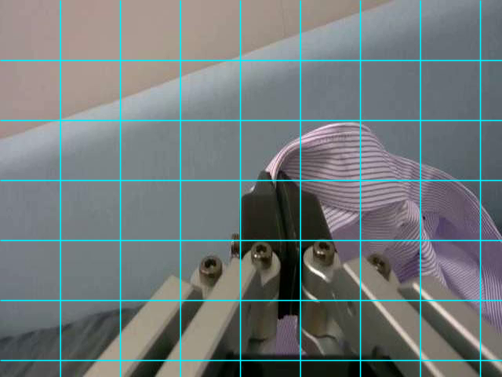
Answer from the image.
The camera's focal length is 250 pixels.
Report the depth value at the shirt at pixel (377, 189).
approx. 0.150 m

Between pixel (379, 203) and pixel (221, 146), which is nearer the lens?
pixel (379, 203)

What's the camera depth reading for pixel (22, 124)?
approx. 0.627 m

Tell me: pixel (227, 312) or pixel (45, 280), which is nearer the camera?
pixel (227, 312)

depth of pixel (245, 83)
approx. 0.477 m

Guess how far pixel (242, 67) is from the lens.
approx. 0.482 m

